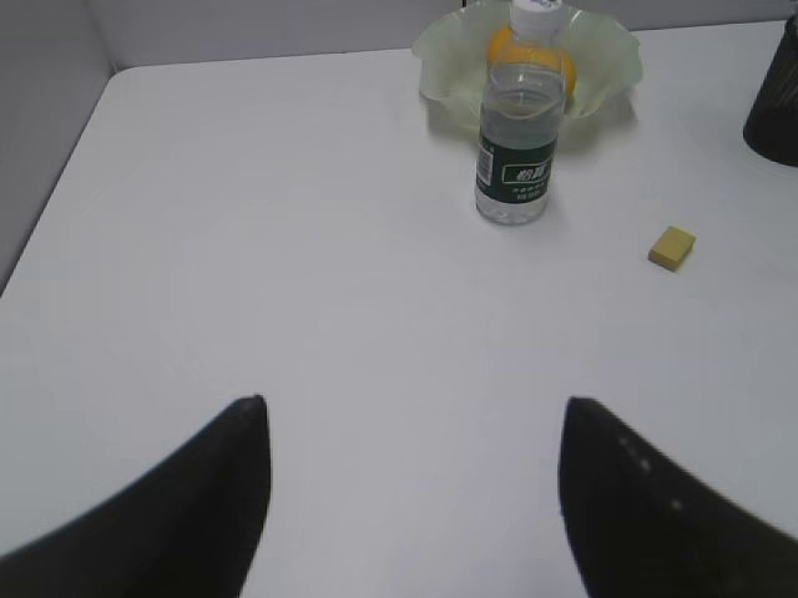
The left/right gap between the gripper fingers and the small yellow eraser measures 19.4 centimeters right.
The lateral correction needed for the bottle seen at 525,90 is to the right.
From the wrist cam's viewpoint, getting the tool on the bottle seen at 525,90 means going up.
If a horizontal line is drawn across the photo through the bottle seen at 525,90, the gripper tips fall below it.
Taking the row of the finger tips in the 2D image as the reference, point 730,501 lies below it.
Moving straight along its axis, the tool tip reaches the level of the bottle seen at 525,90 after 33.4 centimeters.
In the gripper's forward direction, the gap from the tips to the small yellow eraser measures 33.1 centimeters.
